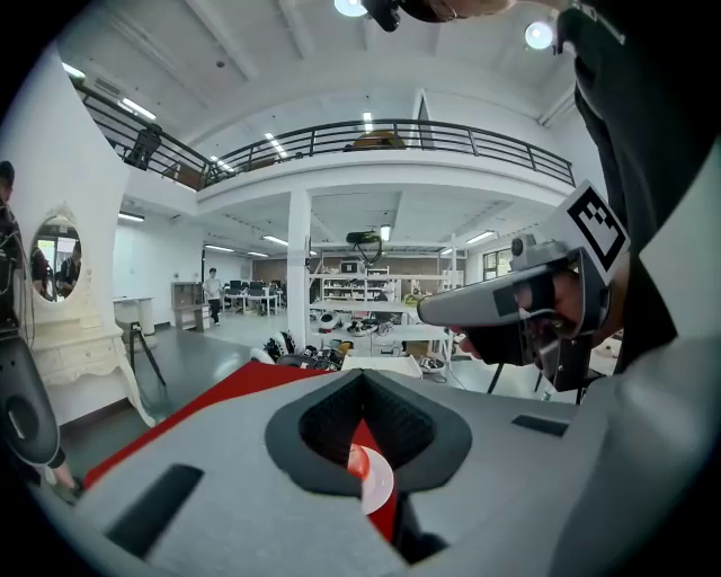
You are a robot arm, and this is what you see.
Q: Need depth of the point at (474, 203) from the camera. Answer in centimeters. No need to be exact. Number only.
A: 274
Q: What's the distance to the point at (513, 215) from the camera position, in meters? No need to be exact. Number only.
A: 2.96
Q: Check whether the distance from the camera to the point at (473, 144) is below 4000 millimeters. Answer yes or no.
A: yes
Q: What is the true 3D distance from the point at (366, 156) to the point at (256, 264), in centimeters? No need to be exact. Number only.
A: 638
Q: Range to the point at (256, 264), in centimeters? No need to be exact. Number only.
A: 642
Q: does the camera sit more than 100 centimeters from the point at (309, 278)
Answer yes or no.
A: yes
